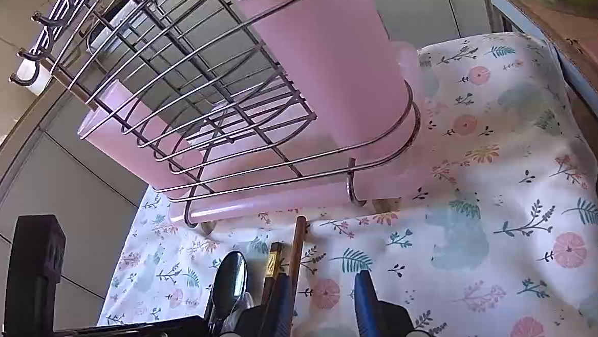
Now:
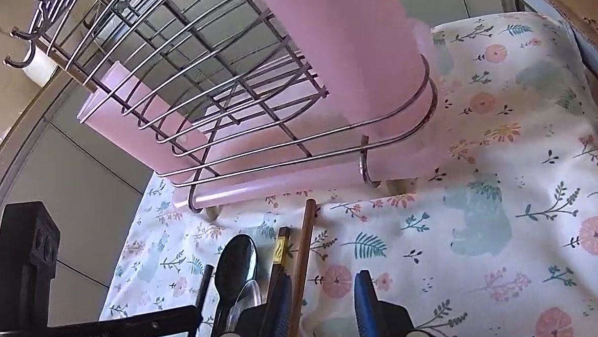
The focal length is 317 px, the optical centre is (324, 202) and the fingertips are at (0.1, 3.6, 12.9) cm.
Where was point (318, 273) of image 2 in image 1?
[308, 286]
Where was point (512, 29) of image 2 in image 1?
[496, 51]
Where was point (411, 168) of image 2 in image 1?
[395, 188]
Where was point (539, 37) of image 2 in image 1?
[522, 58]
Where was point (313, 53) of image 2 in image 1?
[303, 82]
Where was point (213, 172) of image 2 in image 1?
[208, 189]
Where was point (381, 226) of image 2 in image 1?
[367, 242]
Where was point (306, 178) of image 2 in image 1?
[297, 196]
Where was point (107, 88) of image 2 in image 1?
[108, 108]
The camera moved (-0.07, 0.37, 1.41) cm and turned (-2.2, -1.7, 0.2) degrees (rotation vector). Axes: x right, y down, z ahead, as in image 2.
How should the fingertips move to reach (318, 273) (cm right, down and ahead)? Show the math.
In image 1: (308, 286)
Lens distortion: small
Without the rotation = (308, 286) rotated by (2.2, 1.7, -0.2) degrees = (318, 273)
Shift in x = 318 − 318 = 0 px, too small to triangulate
Estimated depth ≈ 20.7 cm
Right of the camera = (x − centre x) × depth ÷ focal length = (318 − 324) × 20.7 ÷ 317 = -0.4 cm
Down from the camera = (y − centre y) × depth ÷ focal length = (273 − 202) × 20.7 ÷ 317 = 4.6 cm
From the fingertips = (right, down, depth) − fingertips = (-0.4, 4.6, 20.7) − (0.1, 3.6, 12.9) = (-0.5, 1.0, 7.8) cm
Between the fingers? no
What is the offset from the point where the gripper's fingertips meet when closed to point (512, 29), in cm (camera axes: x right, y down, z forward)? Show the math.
In image 1: (496, 51)
Lens distortion: too large to triangulate
Estimated depth ≈ 20.7 cm
Right of the camera ≈ 16.2 cm
Down from the camera ≈ -14.9 cm
From the fingertips = (right, down, depth) − fingertips = (16.2, -14.9, 20.7) − (0.1, 3.6, 12.9) = (16.1, -18.5, 7.8) cm
Between the fingers? no
